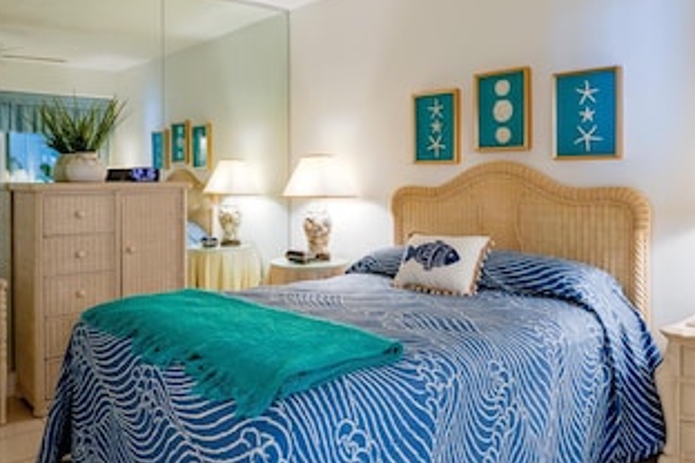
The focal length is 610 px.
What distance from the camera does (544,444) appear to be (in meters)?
2.28

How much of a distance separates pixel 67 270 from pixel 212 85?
70.3 inches

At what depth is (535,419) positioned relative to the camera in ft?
7.29

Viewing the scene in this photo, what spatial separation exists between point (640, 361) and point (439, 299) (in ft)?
2.88

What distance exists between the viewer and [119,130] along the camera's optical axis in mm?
3806

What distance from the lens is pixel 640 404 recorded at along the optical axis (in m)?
2.70

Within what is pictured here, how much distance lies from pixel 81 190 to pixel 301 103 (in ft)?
6.50

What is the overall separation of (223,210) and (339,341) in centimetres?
283

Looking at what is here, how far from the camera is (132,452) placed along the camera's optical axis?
2120 mm

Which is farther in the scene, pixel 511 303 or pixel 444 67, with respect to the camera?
pixel 444 67

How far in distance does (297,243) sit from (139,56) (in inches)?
72.8

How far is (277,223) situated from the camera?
4844 mm

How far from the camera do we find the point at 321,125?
456 cm

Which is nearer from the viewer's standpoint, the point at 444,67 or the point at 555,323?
the point at 555,323

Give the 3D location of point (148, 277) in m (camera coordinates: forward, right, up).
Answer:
(3.65, -1.22, -0.27)

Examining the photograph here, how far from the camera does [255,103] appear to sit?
464 centimetres

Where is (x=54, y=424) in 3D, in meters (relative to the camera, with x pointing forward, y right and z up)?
(2.57, -1.25, -0.81)

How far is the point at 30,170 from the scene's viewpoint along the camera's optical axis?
3.46 metres

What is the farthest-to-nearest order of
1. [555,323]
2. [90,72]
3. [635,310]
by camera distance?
[90,72], [635,310], [555,323]

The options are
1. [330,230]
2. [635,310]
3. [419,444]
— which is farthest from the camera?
[330,230]

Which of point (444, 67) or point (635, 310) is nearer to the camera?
point (635, 310)

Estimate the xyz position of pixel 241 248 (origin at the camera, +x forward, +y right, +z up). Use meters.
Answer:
(4.53, -0.81, -0.11)

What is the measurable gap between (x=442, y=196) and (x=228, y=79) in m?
1.91
